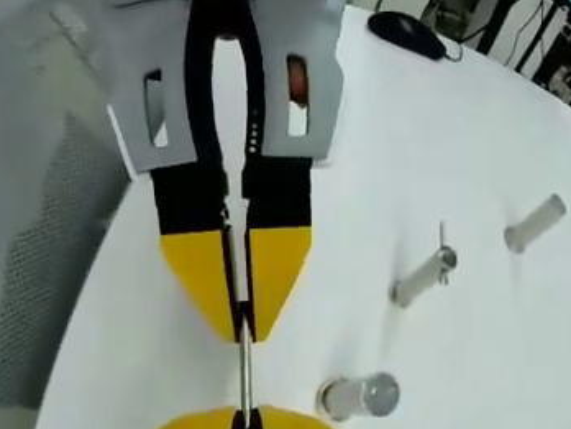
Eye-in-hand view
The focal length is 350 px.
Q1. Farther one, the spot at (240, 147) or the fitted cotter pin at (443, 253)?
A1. spot at (240, 147)

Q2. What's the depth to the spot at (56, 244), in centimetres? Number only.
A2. 22.0

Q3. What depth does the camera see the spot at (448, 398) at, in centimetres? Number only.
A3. 18.9

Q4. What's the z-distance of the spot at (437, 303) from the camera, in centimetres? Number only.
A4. 22.4

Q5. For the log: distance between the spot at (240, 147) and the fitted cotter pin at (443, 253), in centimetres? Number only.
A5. 17.0

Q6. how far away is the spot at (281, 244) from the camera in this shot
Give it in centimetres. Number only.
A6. 11.1

